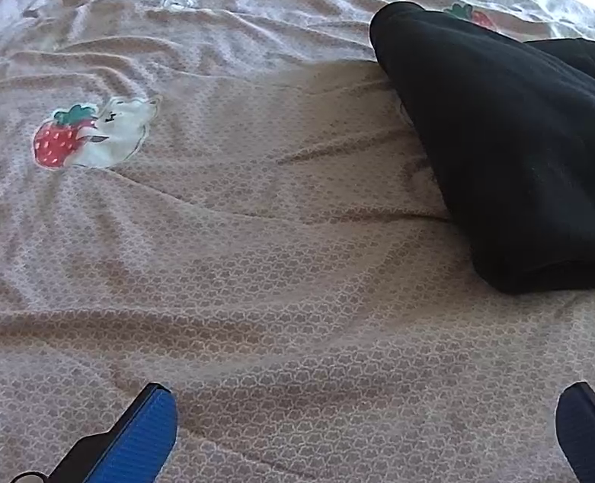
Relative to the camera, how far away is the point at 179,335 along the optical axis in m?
0.173

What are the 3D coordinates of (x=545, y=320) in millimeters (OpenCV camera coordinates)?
(104, 33, 177)

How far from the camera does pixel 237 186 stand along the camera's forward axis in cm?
24.6

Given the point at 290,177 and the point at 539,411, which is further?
the point at 290,177

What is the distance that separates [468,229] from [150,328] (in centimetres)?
14.0

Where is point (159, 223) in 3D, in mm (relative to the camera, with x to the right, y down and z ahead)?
(-68, -9, 225)

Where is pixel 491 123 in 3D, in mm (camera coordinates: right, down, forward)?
(87, -56, 198)

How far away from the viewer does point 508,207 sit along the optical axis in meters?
0.177

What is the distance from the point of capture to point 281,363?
0.539 feet

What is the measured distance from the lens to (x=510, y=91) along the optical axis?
21.0 cm

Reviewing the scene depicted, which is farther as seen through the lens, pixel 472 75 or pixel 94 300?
pixel 472 75

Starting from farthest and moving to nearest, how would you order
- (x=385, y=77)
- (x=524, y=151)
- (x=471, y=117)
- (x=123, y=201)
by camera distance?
(x=385, y=77) > (x=123, y=201) > (x=471, y=117) > (x=524, y=151)

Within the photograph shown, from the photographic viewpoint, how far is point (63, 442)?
0.140m

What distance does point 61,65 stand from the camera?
358 millimetres

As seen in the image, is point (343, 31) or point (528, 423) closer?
point (528, 423)

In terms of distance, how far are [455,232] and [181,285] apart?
133 millimetres

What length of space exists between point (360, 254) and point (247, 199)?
2.66 inches

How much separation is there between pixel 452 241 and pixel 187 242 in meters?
0.127

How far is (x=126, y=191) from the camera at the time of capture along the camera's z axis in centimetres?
24.5

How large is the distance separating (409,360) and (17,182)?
0.244 meters

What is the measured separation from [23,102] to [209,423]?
0.998 ft

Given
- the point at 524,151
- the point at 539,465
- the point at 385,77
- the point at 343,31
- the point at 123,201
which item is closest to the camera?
the point at 539,465

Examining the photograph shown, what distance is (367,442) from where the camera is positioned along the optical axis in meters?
0.146
